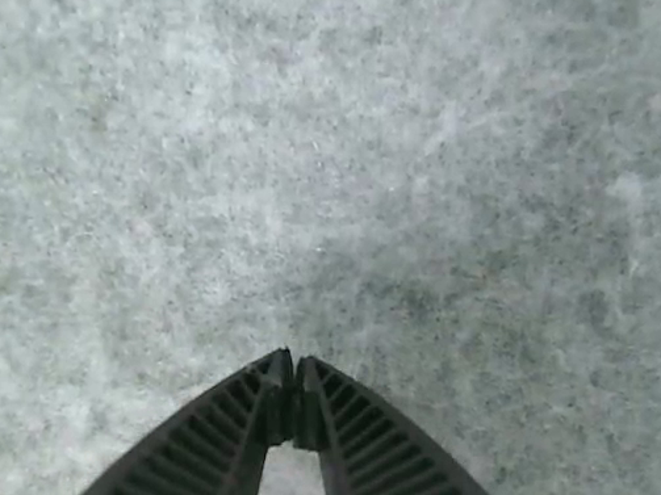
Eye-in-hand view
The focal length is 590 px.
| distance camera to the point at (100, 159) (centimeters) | 14.6 |
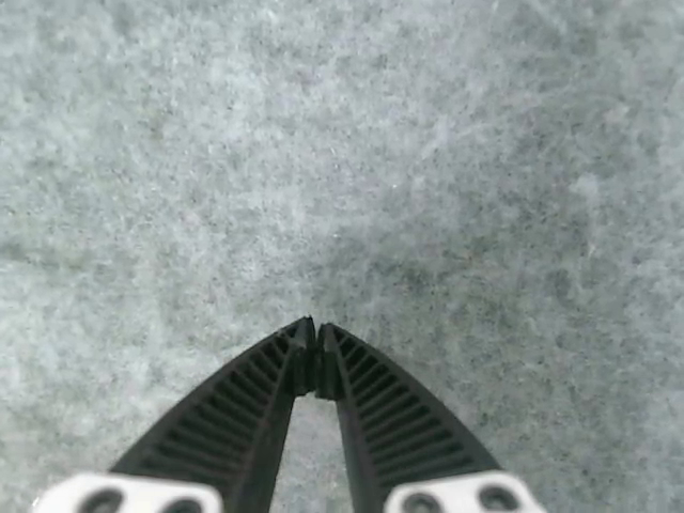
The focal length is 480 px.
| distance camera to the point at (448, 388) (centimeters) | 13.3 |
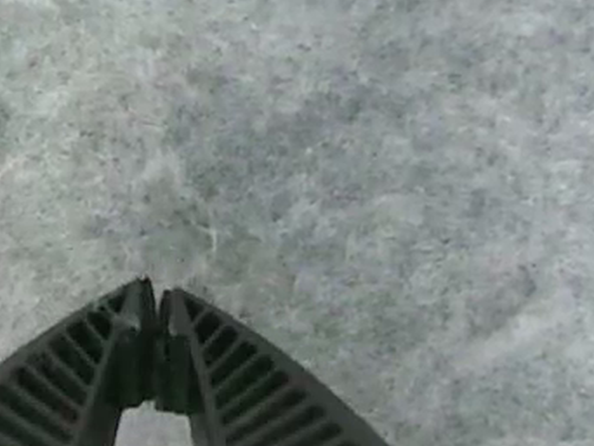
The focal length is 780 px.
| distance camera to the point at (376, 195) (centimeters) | 15.7 |
